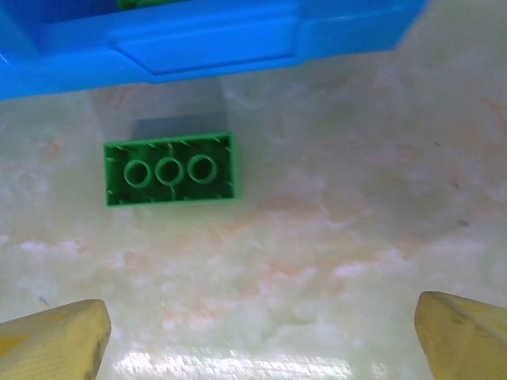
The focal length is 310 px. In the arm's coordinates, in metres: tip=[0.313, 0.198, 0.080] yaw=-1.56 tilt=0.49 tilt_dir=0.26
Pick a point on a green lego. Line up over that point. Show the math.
Green lego: at (191, 168)
Going straight down, the gripper lands at: (278, 265)
Error right in the image ≈ -0.037 m
Error up in the image ≈ 0.049 m
Image right, in the arm's axes = (cos(yaw), sin(yaw)) = (cos(-1.56), sin(-1.56)) = (0.011, -1.000)
Image up, in the arm's axes = (-sin(yaw), cos(yaw)) = (1.000, 0.011)
Move = error right × image right + error up × image up = -0.037 × (0.011, -1.000) + 0.049 × (1.000, 0.011) = (0.049, 0.038) m
Goal = tip + move = (0.313, 0.198) + (0.049, 0.038) = (0.362, 0.236) m
Length of the move = √(0.049² + 0.038²) = 0.062 m
Lined up already (within 0.02 m)? 0.062 ≥ 0.02, so no
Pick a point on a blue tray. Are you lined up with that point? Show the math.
Blue tray: at (62, 45)
Going straight down, the gripper lands at: (278, 265)
Error right in the image ≈ -0.076 m
Error up in the image ≈ 0.095 m
Image right, in the arm's axes = (cos(yaw), sin(yaw)) = (cos(-1.56), sin(-1.56)) = (0.011, -1.000)
Image up, in the arm's axes = (-sin(yaw), cos(yaw)) = (1.000, 0.011)
Move = error right × image right + error up × image up = -0.076 × (0.011, -1.000) + 0.095 × (1.000, 0.011) = (0.094, 0.077) m
Goal = tip + move = (0.313, 0.198) + (0.094, 0.077) = (0.407, 0.275) m
Length of the move = √(0.094² + 0.077²) = 0.122 m
Lined up (within 0.02 m)? 0.122 ≥ 0.02, so no
